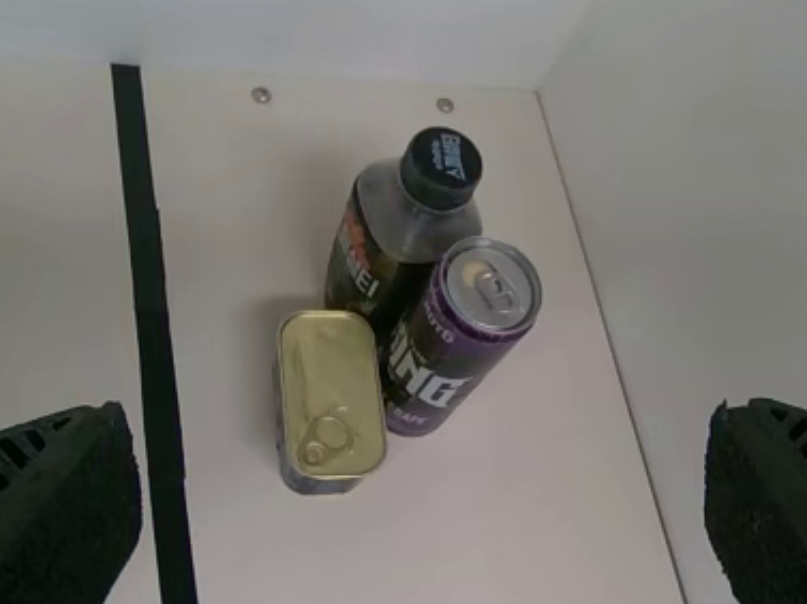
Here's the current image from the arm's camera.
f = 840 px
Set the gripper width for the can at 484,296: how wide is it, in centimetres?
4.9
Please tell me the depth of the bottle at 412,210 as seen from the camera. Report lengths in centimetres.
43.3
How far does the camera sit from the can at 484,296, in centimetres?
41.3
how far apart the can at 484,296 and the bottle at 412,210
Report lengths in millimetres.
62
